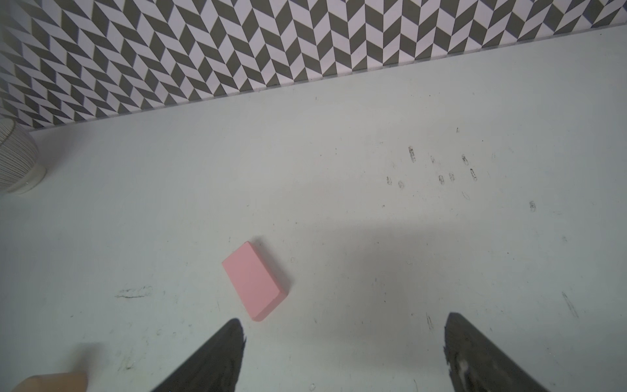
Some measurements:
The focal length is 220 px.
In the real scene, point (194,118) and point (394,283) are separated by 37.9 cm, point to point.
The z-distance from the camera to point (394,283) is 18.1 cm.
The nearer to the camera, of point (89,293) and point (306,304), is point (306,304).
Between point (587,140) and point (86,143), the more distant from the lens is point (86,143).
